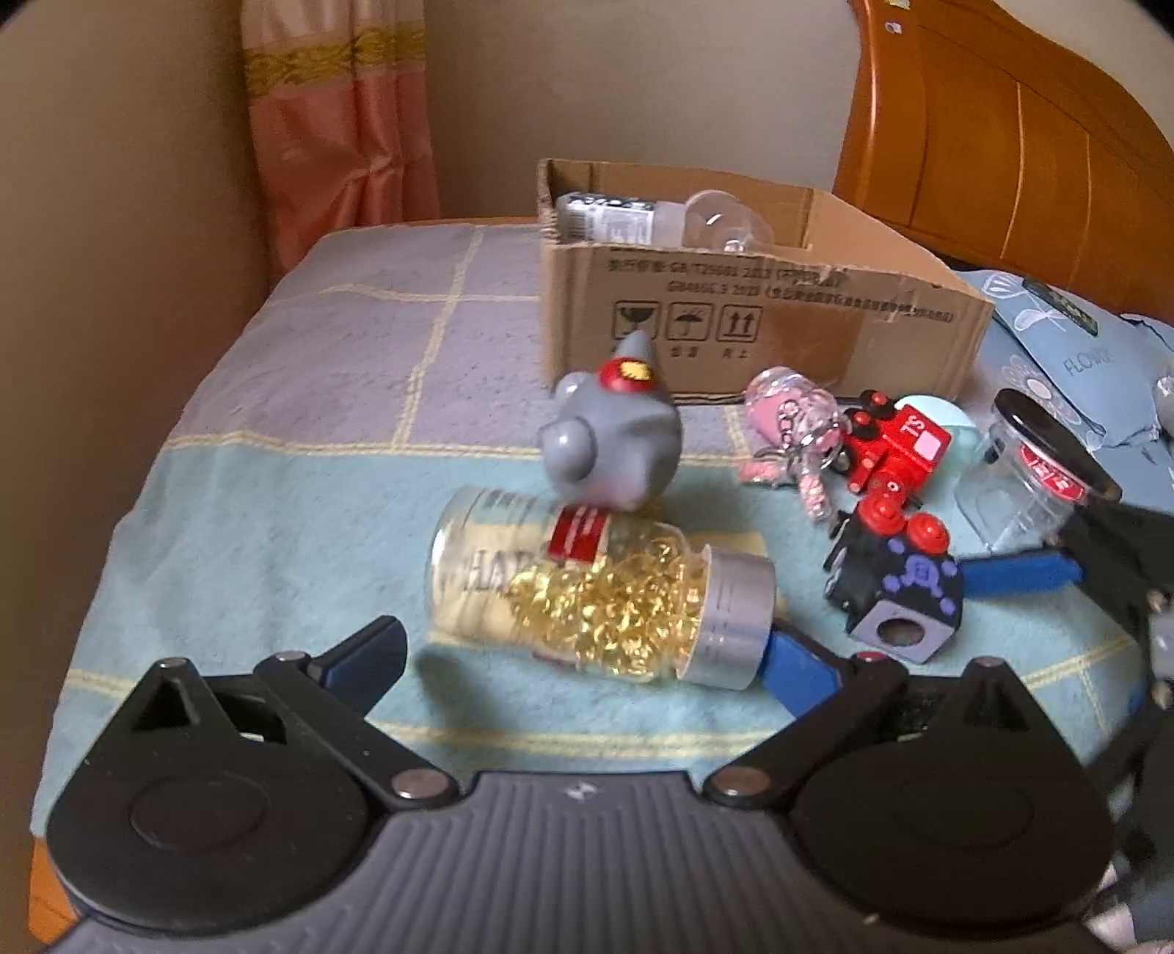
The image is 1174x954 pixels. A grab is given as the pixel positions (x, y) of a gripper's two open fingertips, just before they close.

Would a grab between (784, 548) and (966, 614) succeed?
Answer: Yes

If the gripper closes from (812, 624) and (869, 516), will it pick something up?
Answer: Yes

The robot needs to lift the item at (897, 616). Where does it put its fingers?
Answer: [[809, 525], [959, 652]]

